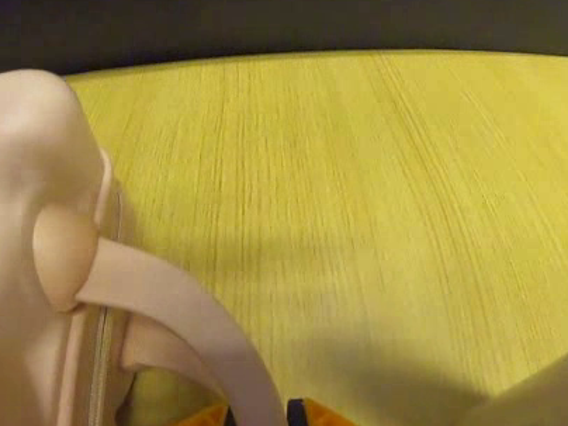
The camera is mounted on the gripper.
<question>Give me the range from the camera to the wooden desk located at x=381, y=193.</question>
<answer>~314 mm</answer>
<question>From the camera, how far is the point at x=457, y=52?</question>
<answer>~425 mm</answer>
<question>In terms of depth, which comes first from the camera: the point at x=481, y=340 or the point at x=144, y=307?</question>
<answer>the point at x=144, y=307</answer>
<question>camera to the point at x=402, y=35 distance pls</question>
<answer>~391 mm</answer>
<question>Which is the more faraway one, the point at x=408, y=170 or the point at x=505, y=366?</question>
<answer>the point at x=408, y=170</answer>
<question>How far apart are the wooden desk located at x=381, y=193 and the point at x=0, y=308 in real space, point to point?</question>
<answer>~258 mm</answer>
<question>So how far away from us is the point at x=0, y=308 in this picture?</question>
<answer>~105 mm</answer>
